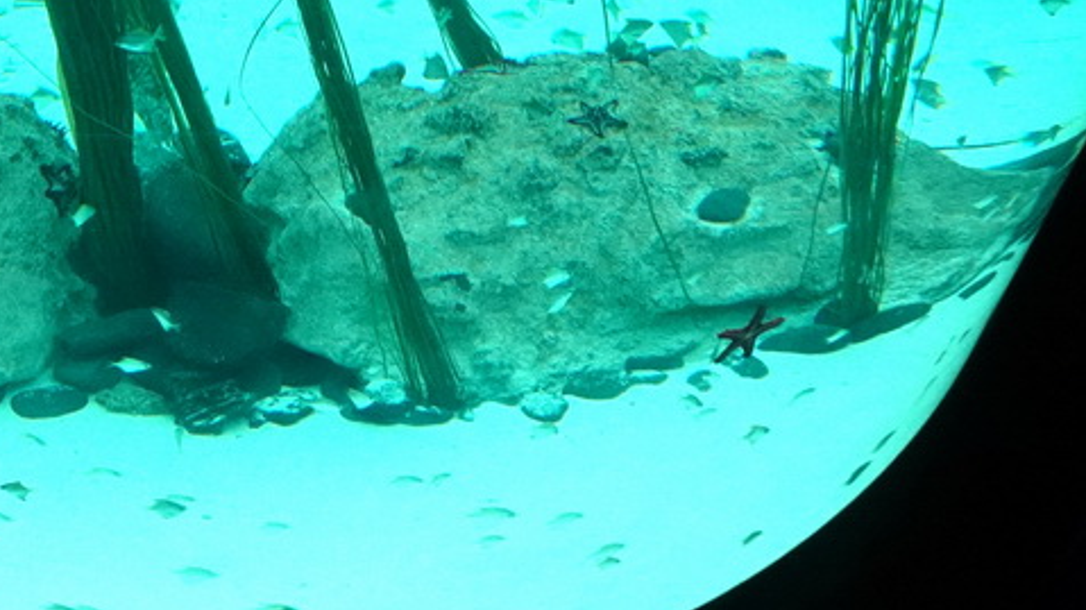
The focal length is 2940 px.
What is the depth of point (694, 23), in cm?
447.7
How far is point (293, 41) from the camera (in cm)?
446.0
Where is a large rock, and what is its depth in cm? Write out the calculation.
Location: (604, 216)
Edge pixels: (277, 236), (1044, 189)
Span in the image = √((1044 - 277)² + (236 - 189)²) = 768 px
Real span ≈ 120.0 cm
Distance from the camera = focal length × real span / span in the image = 2940 × 120.0 / 768 = 459.4 cm
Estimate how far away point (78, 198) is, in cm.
469.0
